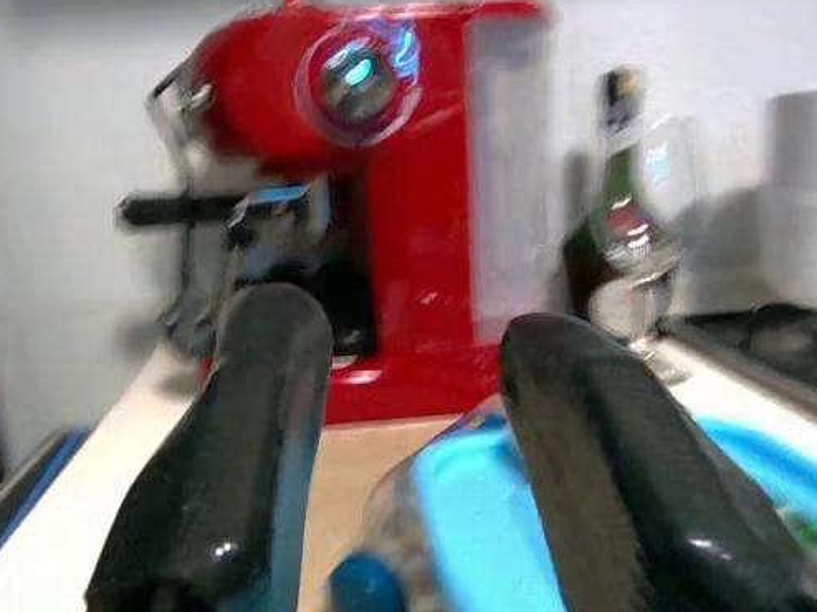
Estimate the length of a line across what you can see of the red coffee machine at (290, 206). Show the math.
True span ≈ 31.1 cm
Edges: (121, 209), (544, 203)
Span in pixels = √((544 - 121)² + (209 - 203)²) = 423 px
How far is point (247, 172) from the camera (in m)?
0.511
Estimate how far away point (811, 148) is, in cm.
49.3
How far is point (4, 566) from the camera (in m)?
0.318
